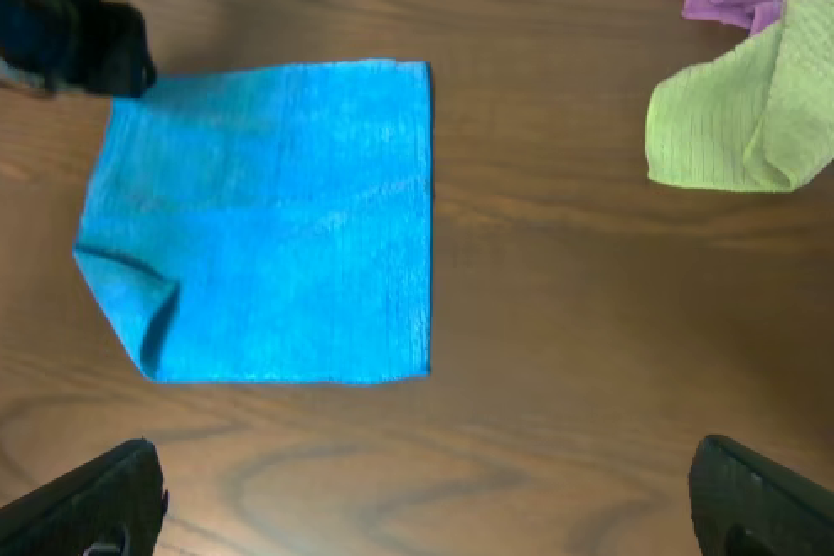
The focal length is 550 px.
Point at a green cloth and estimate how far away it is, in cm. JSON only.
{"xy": [817, 90], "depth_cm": 36.8}
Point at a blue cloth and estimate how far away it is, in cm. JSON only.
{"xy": [251, 246], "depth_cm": 44.4}
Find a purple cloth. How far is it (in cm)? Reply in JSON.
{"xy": [747, 12], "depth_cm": 43.6}
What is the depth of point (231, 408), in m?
0.40
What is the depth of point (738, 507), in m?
0.08
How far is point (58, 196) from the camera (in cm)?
49.6
